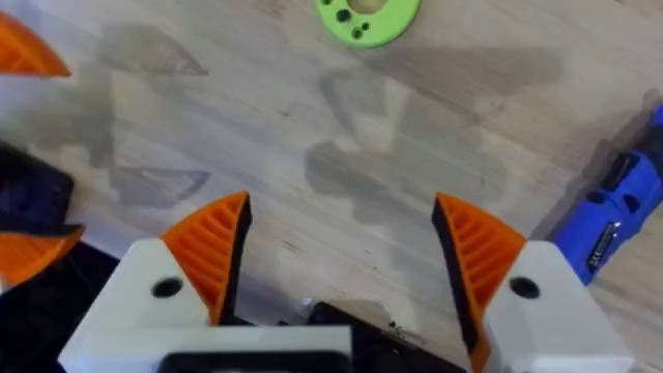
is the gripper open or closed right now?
The gripper is open, with a wide gap between its two fingers.
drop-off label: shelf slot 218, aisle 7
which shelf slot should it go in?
It should go in shelf slot 218.
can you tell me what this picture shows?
It shows a gripper with orange-lined fingers held open over a light wooden surface, with a green round piece at the top, a blue tool on the right and another orange-tipped gripper partly visible on the left.
At what distance from the camera does the yellow-green disc at <368, 16> appear? Use millimetres. Leave out the unit.
319
Please report the distance between the lens and pixel <333, 165>. Use millimetres. Leave out the unit.
379
Please verify whether the lens is less than 100 mm from the blue screwdriver at <611, 211>. True or false?
false
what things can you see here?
I can see orange and white gripper fingers, a bright green round piece with holes, a blue and black tool, and some dark objects on a light wooden surface.
